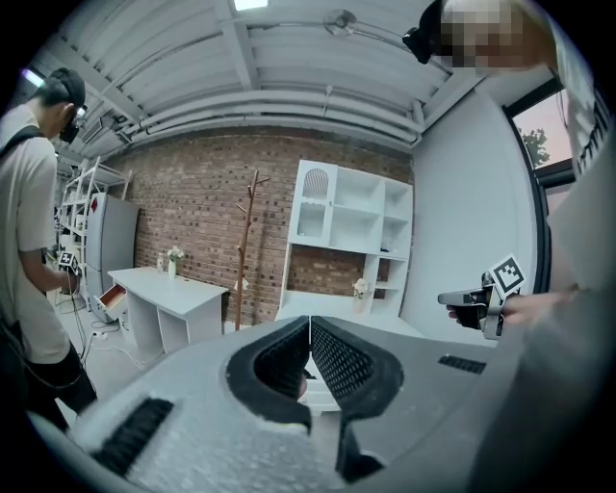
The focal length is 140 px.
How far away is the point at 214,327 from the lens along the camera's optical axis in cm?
103.9

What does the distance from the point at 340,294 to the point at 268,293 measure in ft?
2.242

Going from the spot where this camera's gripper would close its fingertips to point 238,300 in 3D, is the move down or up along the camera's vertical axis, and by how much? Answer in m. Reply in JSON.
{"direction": "down", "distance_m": 0.331}

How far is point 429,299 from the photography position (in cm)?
104.9

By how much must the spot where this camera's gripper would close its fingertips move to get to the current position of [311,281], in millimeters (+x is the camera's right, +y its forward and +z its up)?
(42, 1208, -287)

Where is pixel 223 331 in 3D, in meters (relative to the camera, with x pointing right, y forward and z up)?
(-0.849, 1.255, -0.900)

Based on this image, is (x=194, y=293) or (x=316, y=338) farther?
(x=194, y=293)

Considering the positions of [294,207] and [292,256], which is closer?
[294,207]

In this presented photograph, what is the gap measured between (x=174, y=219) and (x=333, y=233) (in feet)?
5.565

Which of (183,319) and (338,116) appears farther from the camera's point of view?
(338,116)

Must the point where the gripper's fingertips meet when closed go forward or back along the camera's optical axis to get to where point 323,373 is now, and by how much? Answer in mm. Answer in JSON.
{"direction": "back", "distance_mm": 26}

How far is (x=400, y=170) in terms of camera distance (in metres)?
1.372

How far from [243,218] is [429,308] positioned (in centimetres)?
192.8

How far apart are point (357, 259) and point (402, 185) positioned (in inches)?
30.72

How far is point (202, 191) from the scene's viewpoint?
4.213 ft

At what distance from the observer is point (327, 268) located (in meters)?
1.325

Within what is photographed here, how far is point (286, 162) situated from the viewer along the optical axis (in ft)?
4.336

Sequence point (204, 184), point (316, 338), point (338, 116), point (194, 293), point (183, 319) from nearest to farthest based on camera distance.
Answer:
point (316, 338)
point (183, 319)
point (194, 293)
point (338, 116)
point (204, 184)

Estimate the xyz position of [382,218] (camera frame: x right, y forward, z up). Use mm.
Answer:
(596, 1047, 208)

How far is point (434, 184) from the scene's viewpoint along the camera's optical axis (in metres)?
1.104

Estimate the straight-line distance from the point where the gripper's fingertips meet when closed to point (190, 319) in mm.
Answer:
1084

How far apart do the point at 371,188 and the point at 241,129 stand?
1.542m

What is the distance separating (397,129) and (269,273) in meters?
1.883

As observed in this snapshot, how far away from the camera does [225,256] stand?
129.4 centimetres

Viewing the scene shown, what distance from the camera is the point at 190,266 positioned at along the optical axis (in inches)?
50.24

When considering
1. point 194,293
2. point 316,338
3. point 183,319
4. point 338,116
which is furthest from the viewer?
point 338,116

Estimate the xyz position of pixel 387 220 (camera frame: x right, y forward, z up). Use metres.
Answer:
(0.702, 1.151, 0.206)
